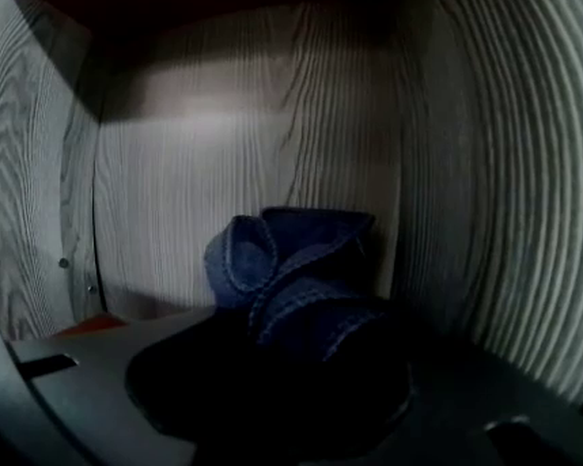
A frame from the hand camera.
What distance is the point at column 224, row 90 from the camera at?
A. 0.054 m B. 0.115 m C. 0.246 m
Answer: B
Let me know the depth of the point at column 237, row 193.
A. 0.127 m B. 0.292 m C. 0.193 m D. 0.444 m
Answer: A
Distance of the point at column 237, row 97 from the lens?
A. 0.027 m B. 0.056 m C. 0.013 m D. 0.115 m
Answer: D
